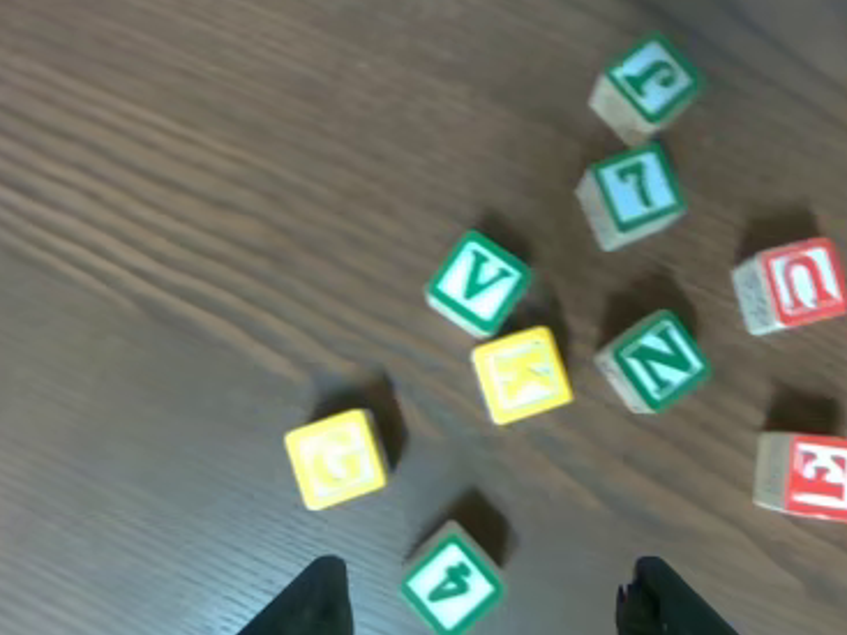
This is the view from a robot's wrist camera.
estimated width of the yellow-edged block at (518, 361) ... 3.1 cm
